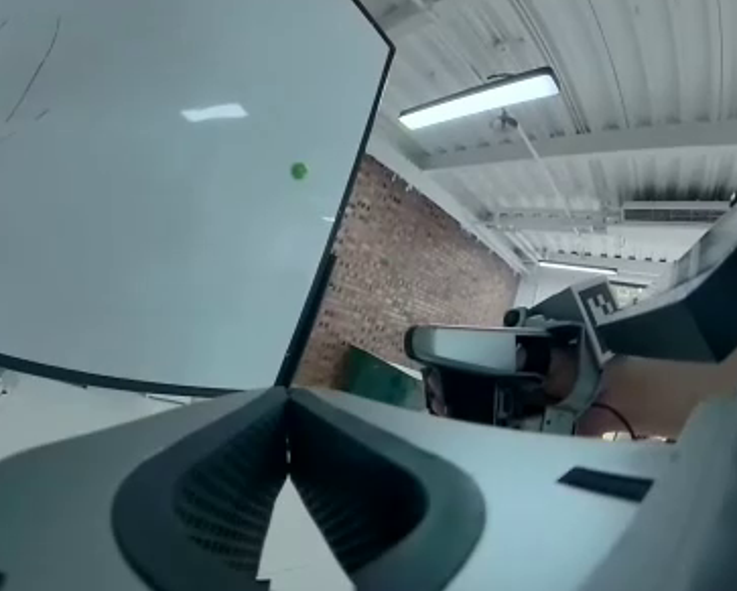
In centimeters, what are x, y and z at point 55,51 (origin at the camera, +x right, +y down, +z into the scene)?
(-40.6, -31.6, 18.6)

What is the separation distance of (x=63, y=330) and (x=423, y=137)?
12.553 feet

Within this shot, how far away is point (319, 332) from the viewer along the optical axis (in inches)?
122.76

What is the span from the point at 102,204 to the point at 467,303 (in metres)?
4.943

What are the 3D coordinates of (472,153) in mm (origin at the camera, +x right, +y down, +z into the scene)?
(1284, -1604, 3409)

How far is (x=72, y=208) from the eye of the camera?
0.936 feet

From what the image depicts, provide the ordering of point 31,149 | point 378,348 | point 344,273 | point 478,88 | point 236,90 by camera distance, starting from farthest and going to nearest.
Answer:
point 378,348
point 344,273
point 478,88
point 236,90
point 31,149

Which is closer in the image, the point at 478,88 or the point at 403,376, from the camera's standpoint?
the point at 478,88

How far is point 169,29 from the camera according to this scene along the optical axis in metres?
0.295

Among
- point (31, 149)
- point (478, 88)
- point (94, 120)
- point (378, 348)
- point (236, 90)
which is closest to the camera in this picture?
point (31, 149)

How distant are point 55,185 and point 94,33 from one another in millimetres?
238

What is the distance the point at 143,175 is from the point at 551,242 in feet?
19.018

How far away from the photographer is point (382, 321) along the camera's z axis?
3.682 m

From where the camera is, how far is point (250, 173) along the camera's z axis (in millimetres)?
498

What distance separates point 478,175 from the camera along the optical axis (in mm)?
3787

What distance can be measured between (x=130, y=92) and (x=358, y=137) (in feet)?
1.729

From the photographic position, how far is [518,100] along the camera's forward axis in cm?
191.3

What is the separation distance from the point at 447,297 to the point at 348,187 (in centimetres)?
395.6

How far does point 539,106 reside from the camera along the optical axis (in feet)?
8.118

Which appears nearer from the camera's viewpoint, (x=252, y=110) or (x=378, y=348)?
(x=252, y=110)

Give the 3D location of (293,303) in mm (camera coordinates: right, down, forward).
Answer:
(-164, 21, 672)

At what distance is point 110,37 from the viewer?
0.235 meters

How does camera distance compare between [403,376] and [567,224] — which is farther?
[567,224]
